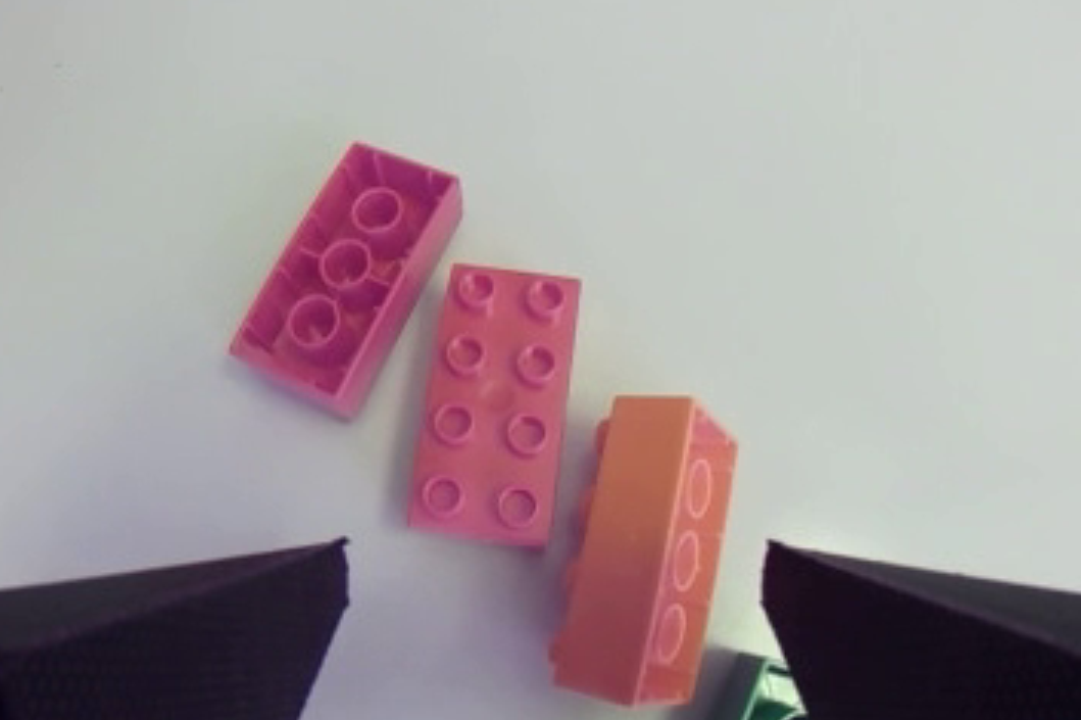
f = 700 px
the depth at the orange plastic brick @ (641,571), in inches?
4.9 inches.
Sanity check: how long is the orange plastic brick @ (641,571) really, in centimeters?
Approximately 5.9 centimeters.
